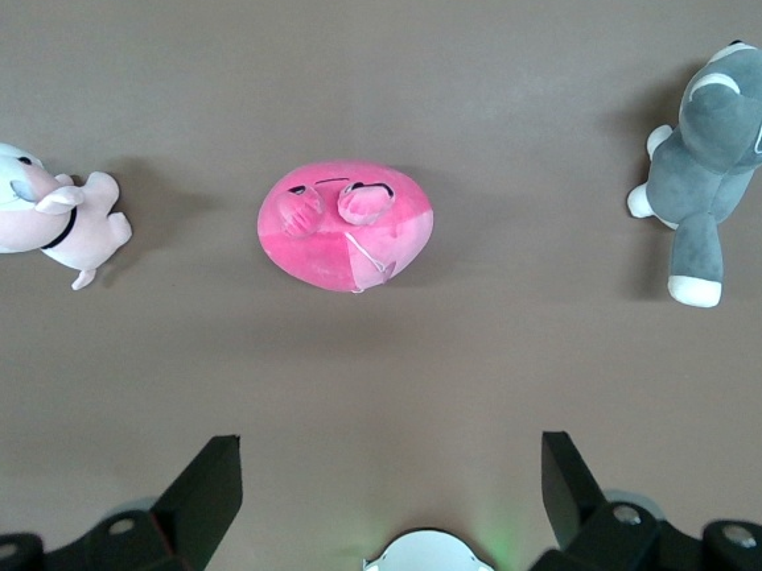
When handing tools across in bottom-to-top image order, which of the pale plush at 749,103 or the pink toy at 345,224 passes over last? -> the pale plush
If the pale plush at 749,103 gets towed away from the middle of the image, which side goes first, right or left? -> right
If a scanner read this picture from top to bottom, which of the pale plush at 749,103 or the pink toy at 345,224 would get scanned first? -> the pale plush
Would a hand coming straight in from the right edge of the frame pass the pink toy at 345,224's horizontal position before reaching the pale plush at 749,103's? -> no
